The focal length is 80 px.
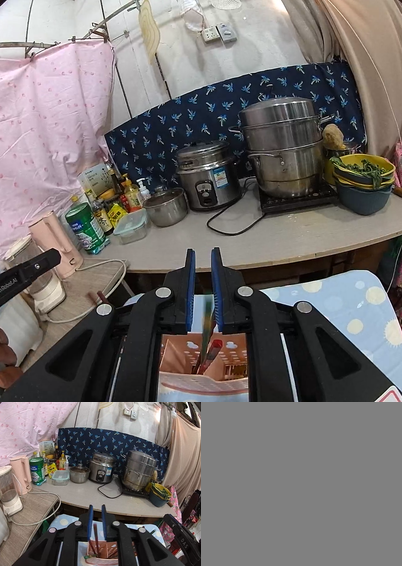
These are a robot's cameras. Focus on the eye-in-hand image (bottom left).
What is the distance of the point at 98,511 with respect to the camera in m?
0.529

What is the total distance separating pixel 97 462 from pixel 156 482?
663 millimetres

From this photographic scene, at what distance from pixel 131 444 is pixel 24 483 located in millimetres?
1059

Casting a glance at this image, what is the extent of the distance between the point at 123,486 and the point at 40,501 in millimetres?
659

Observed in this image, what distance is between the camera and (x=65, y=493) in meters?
0.567

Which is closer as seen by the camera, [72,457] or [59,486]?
[59,486]

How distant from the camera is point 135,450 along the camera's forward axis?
0.869 m

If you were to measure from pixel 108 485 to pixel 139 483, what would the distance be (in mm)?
293

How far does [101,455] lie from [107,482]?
25.3cm

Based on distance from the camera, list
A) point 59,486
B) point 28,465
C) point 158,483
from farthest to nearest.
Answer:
point 158,483, point 59,486, point 28,465

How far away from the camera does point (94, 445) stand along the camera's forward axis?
890 millimetres

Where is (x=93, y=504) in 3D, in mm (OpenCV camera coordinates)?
(-47, 130, 532)

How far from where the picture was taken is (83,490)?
2.101 ft

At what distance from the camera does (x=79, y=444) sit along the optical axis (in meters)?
0.900

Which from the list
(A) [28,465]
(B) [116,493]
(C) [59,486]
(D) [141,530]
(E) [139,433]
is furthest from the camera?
(E) [139,433]

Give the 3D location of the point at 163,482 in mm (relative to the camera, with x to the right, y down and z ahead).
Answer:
(816, -23, 864)

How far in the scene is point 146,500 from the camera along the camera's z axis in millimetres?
690

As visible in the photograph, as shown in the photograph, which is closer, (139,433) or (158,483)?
(158,483)

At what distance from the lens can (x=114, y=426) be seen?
86.2 centimetres

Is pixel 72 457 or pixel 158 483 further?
pixel 72 457

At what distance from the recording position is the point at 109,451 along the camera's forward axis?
0.912 m

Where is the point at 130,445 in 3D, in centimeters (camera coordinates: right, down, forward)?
(34.5, -43.8, 84.8)

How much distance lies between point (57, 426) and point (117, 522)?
1098 millimetres
